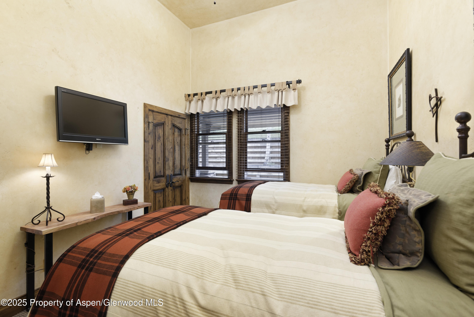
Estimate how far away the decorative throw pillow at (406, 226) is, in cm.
93.0
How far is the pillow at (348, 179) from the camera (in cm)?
265.0
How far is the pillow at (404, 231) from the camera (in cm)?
93.0
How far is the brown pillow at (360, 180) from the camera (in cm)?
251.6
